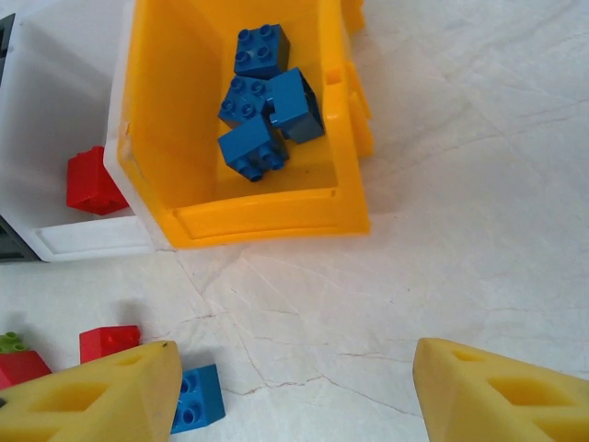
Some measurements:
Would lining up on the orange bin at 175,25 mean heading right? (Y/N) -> N
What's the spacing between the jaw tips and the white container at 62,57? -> 30.9 cm
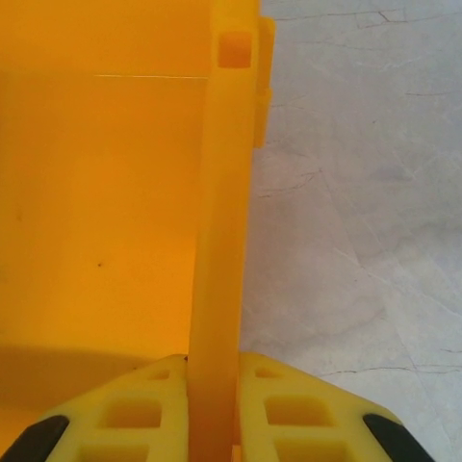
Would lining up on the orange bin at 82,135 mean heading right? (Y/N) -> N
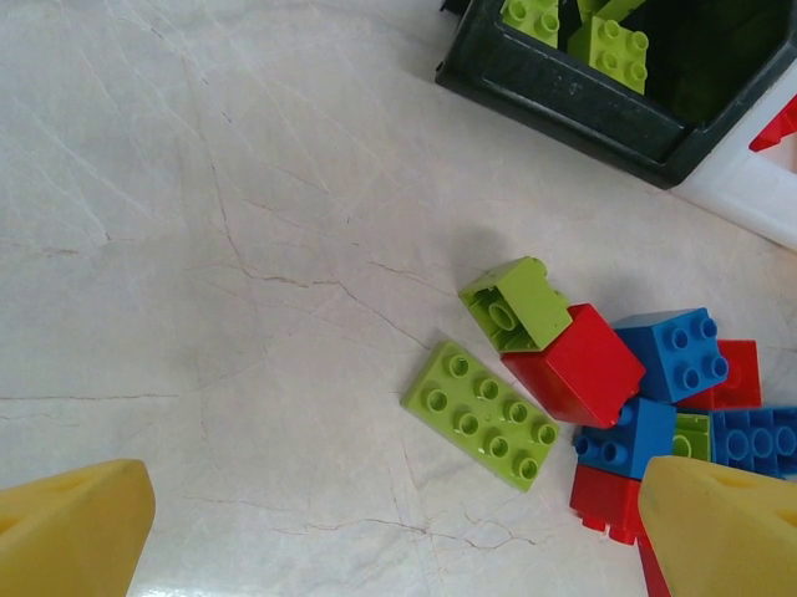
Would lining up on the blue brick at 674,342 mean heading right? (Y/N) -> Y
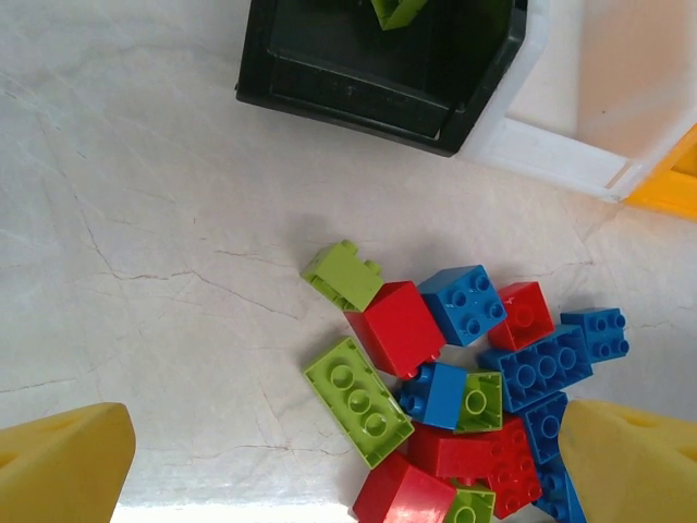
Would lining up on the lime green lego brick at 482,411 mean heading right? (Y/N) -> Y
